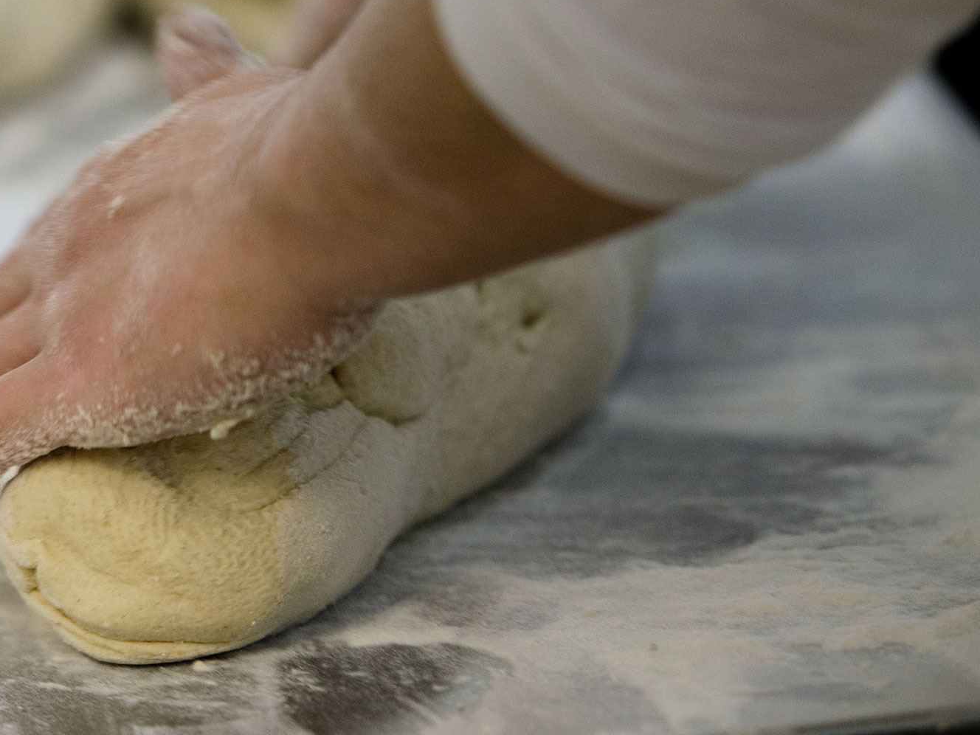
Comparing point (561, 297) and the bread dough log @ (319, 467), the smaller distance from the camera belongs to the bread dough log @ (319, 467).
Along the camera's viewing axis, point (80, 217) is 51.3 centimetres out.
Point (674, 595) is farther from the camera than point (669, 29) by 15.1 centimetres.
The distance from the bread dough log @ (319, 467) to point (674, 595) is 10.8 centimetres.
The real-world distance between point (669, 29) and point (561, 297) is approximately 26.9 centimetres.
